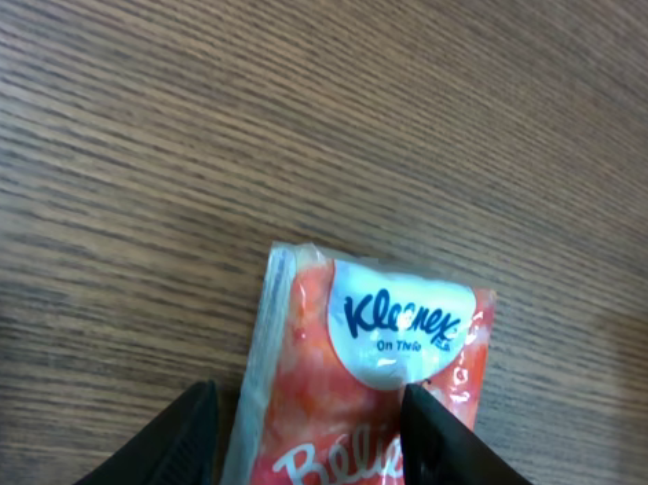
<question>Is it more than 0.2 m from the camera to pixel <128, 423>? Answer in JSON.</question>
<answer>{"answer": false}</answer>
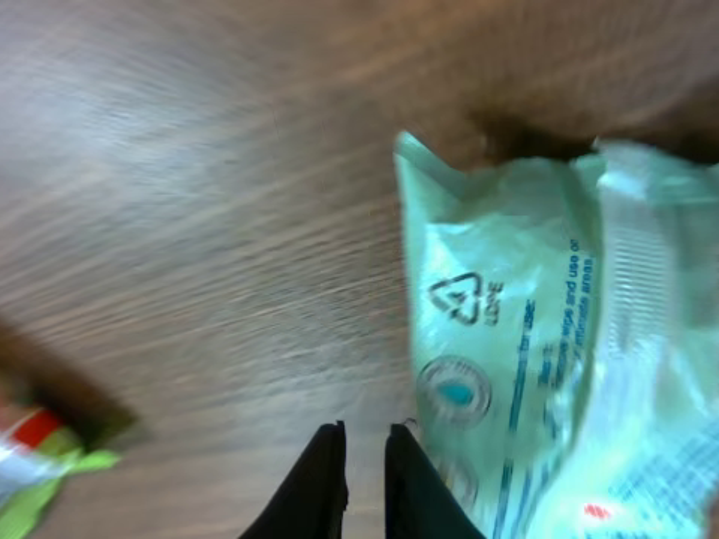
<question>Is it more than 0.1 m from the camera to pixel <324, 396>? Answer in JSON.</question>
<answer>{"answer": true}</answer>
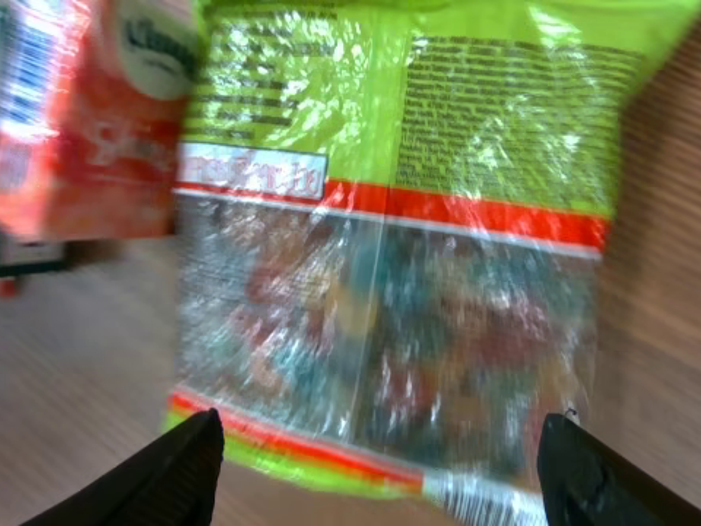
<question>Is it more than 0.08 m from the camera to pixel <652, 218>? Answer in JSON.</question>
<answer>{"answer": true}</answer>
